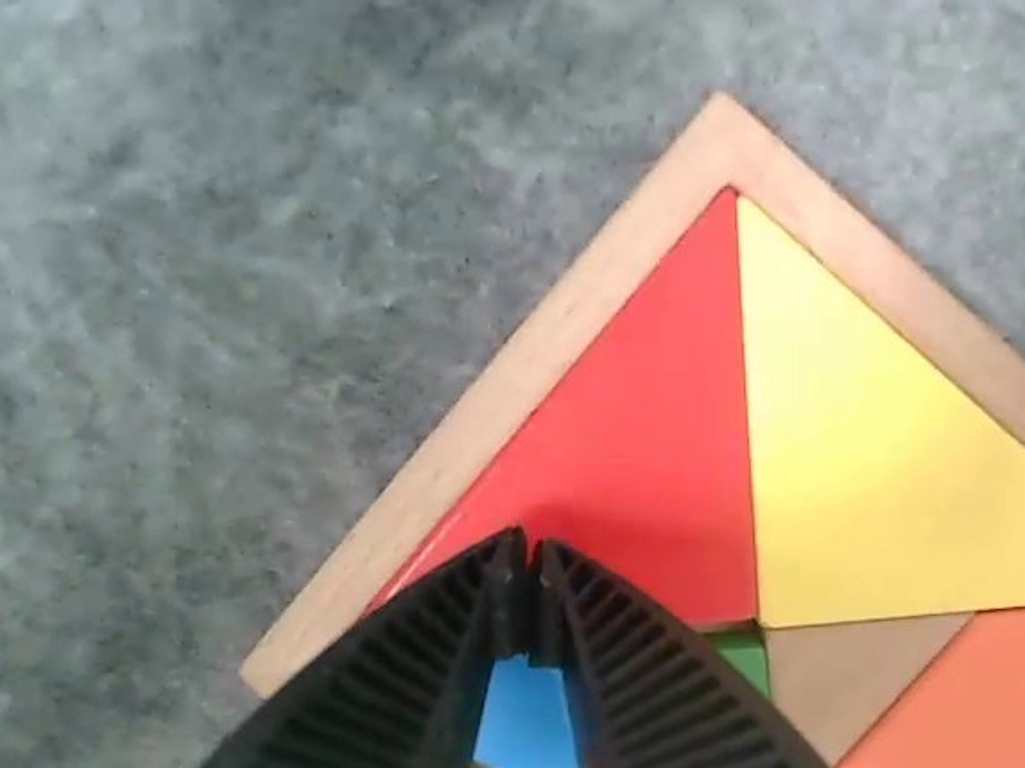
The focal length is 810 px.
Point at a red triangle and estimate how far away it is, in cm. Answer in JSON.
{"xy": [628, 466], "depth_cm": 13.0}
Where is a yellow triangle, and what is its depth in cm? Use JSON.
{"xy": [902, 505], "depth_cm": 13.0}
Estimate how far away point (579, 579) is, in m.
0.119
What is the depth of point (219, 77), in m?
0.131
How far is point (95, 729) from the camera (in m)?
0.141
